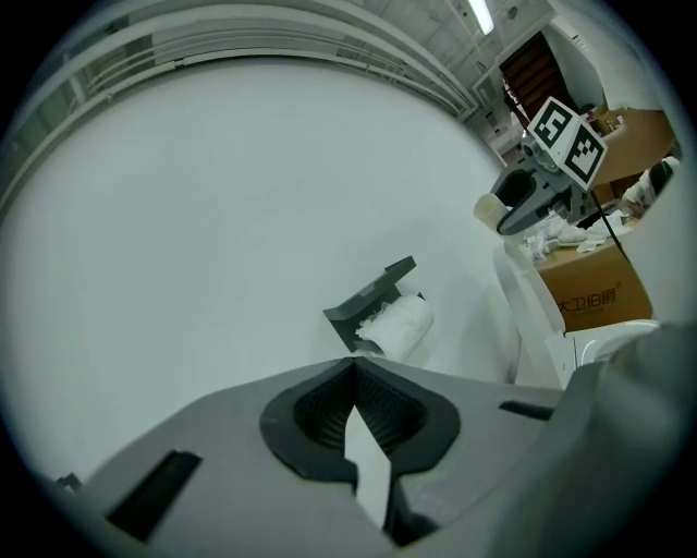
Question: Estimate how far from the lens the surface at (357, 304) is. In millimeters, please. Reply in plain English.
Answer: Measured from the camera, the surface at (357, 304) is 229 mm away.

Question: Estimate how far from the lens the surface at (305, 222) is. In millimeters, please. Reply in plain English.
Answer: Measured from the camera, the surface at (305, 222) is 323 mm away.

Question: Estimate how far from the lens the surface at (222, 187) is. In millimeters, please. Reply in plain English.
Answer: Measured from the camera, the surface at (222, 187) is 267 mm away.

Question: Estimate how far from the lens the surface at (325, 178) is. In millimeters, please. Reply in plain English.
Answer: Measured from the camera, the surface at (325, 178) is 373 mm away.

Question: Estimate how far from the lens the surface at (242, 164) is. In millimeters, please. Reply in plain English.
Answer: Measured from the camera, the surface at (242, 164) is 294 mm away.

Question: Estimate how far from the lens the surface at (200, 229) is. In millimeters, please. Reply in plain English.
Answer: Measured from the camera, the surface at (200, 229) is 237 mm away.

